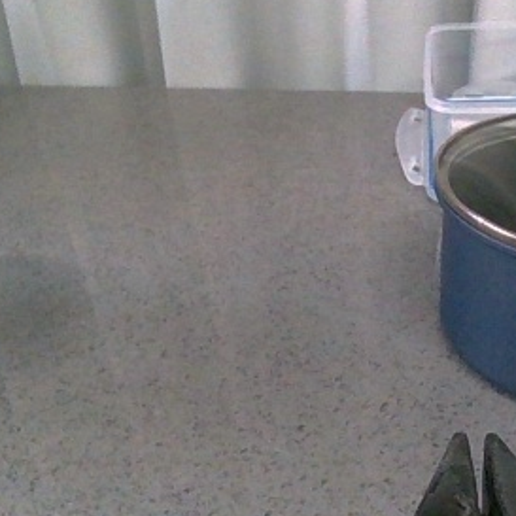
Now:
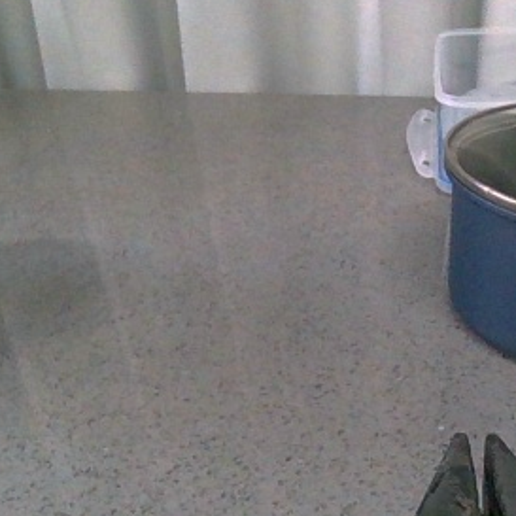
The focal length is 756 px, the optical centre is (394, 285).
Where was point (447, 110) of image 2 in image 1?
[437, 117]
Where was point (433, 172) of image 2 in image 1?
[423, 179]
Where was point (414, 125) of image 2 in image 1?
[404, 126]
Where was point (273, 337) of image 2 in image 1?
[252, 370]
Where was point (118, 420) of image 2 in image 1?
[84, 469]
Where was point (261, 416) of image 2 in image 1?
[239, 464]
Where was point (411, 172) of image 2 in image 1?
[400, 179]
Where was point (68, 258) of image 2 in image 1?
[37, 278]
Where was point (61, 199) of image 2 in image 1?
[31, 210]
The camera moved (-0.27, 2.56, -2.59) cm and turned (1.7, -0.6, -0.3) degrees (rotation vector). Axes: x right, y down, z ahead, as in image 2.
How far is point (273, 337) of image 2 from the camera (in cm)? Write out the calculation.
Match in image 1: (252, 370)
Lens distortion: small
Without the rotation = (252, 370) rotated by (-1.7, 0.6, 0.3) degrees = (259, 392)
Disparity in y = 392 - 337 = 55 px
Pixels from centre = 392 - 285 = 107 px
Depth = (focal length * move down - pixels from centre * move ahead) / disparity = (756 * 2.56 - 107 * (-2.59)) / 55 = (1935.36 - (-277.13)) / 55 = 2212.49 / 55 = 40.2 cm
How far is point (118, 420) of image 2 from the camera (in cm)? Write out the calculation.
Match in image 1: (84, 469)
Lens distortion: small
Without the rotation = (84, 469) rotated by (-1.7, 0.6, 0.3) degrees = (90, 490)
Disparity in y = 490 - 420 = 70 px
Pixels from centre = 490 - 285 = 205 px
Depth = (focal length * move down - pixels from centre * move ahead) / disparity = (756 * 2.56 - 205 * (-2.59)) / 70 = (1935.36 - (-530.95)) / 70 = 2466.31 / 70 = 35.2 cm
